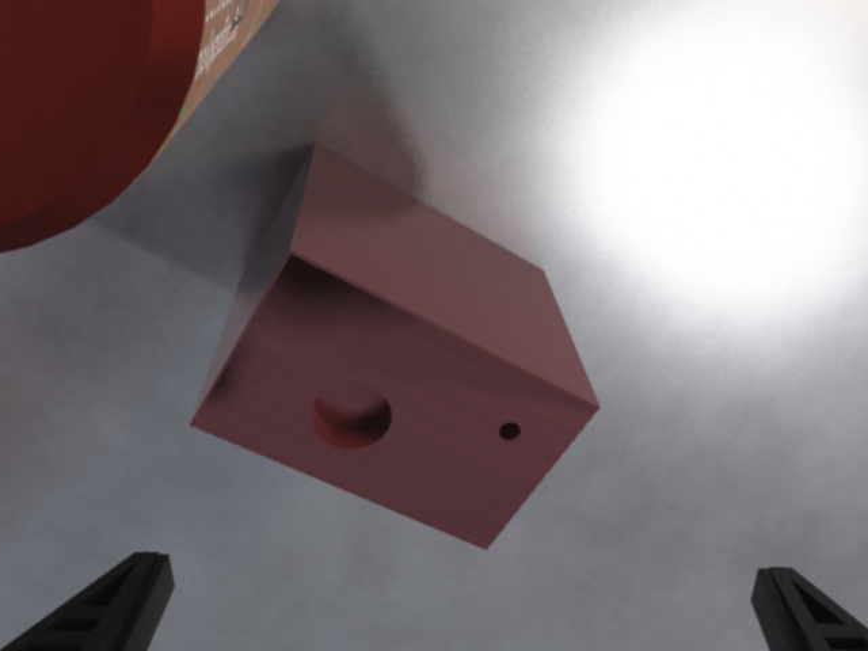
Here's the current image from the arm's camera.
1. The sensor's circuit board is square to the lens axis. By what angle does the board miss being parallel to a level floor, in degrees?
Approximately 28 deg
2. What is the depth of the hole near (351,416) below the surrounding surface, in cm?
Approximately 0.7 cm
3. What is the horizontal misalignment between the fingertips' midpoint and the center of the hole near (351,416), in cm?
Approximately 2.2 cm
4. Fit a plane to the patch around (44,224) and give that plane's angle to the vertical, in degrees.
Approximately 45 deg
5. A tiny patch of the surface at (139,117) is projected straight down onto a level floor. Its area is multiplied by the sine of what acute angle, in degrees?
Approximately 45 deg
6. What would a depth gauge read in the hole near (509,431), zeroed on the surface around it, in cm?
Approximately 0.4 cm
